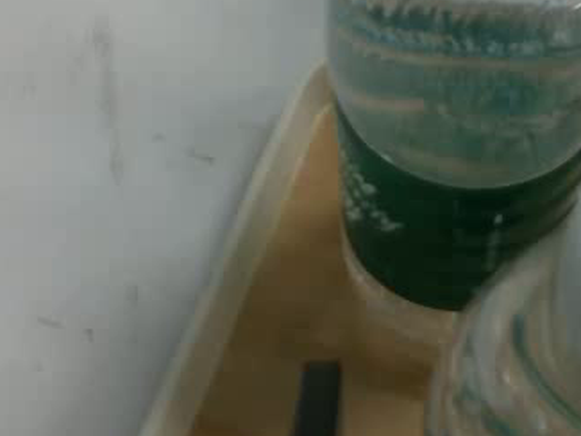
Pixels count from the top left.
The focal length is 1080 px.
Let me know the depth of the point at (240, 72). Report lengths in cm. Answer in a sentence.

The distance from the camera to the point at (240, 72) is 34.4 cm.

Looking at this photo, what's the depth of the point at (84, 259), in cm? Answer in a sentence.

From the lens, the point at (84, 259) is about 31.8 cm away.

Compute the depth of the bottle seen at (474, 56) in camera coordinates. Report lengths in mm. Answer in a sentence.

Relative to the camera, the bottle seen at (474, 56) sits at a depth of 185 mm.

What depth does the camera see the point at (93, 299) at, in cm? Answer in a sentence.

From the viewpoint of this photo, the point at (93, 299) is 31.2 cm away.

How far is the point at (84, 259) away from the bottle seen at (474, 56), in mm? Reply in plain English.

Straight-line distance, the point at (84, 259) to the bottle seen at (474, 56): 166 mm.

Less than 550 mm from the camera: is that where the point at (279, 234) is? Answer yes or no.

yes

